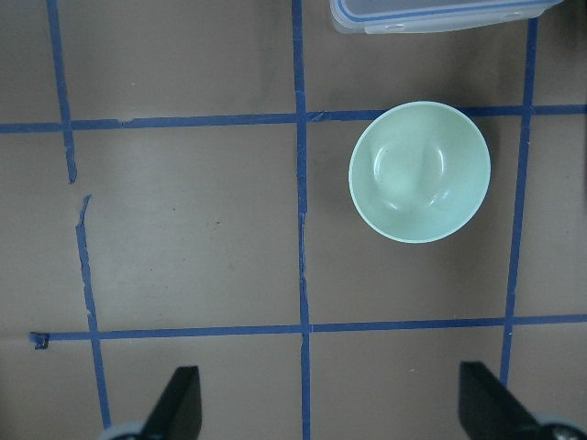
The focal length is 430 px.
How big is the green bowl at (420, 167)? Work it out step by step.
Physical size ≈ 13.3 cm
Edge pixels: (348, 172), (490, 172)
Size in pixels = 490 − 348 = 142 px
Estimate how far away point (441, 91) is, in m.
0.441
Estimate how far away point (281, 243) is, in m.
0.474
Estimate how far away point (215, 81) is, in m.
0.436
